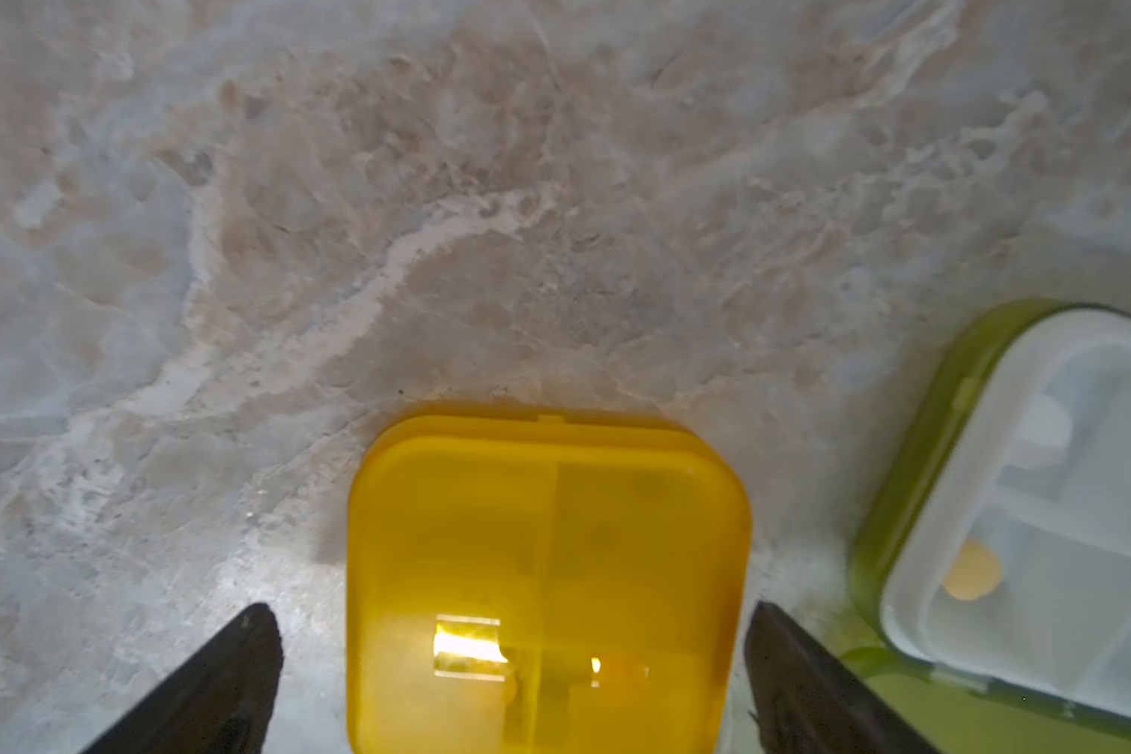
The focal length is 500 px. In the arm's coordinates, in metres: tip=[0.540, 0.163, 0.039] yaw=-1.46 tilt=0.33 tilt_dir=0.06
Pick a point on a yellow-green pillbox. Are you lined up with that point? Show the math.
Yellow-green pillbox: pixel (1067, 524)
Spot straight below the gripper: (505, 619)
Gap right in the picture ≈ 0.107 m
Gap up in the picture ≈ 0.017 m
Picture right, in the arm's axes = (cos(yaw), sin(yaw)) = (cos(-1.46), sin(-1.46)) = (0.111, -0.994)
Picture up, in the arm's axes = (-sin(yaw), cos(yaw)) = (0.994, 0.111)
Move = gap right × picture right + gap up × picture up = 0.107 × (0.111, -0.994) + 0.017 × (0.994, 0.111) = (0.029, -0.104) m
New position = tip + move = (0.540, 0.163) + (0.029, -0.104) = (0.569, 0.059) m
Length of the move = √(0.029² + (-0.104)²) = 0.108 m
Lined up (within 0.02 m)? 0.108 ≥ 0.02, so no
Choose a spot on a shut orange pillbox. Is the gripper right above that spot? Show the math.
Shut orange pillbox: pixel (545, 562)
Spot straight below the gripper: (505, 619)
Gap right in the picture ≈ 0.008 m
Gap up in the picture ≈ 0.011 m
Picture right, in the arm's axes = (cos(yaw), sin(yaw)) = (cos(-1.46), sin(-1.46)) = (0.111, -0.994)
Picture up, in the arm's axes = (-sin(yaw), cos(yaw)) = (0.994, 0.111)
Move = gap right × picture right + gap up × picture up = 0.008 × (0.111, -0.994) + 0.011 × (0.994, 0.111) = (0.012, -0.007) m
New position = tip + move = (0.540, 0.163) + (0.012, -0.007) = (0.552, 0.156) m
Length of the move = √(0.012² + (-0.007)²) = 0.014 m
Lined up (within 0.02 m)? 0.014 < 0.02, so yes
